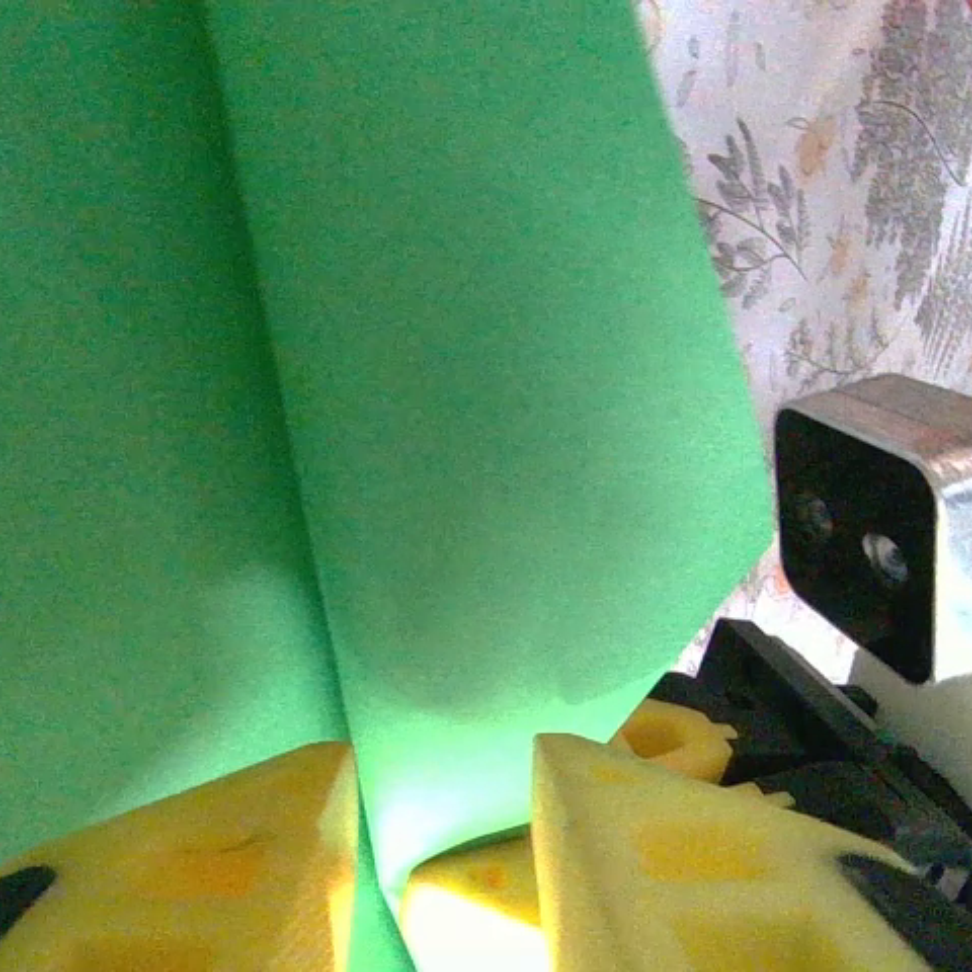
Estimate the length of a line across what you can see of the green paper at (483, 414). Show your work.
Physical size ≈ 5.1 cm
Edge pixels: (295, 453), (737, 362)
Apparent size = √((737 − 295)² + (453 − 362)²) = 451 px
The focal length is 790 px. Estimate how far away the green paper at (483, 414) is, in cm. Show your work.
Distance = focal length × physical size / apparent size = 790 × 5.1 / 451 = 8.9 cm
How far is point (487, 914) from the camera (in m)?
0.12
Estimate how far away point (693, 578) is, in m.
0.10
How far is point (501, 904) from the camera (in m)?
0.12
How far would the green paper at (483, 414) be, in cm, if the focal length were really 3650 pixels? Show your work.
Distance = focal length × physical size / apparent size = 3650 × 5.1 / 451 = 41.3 cm
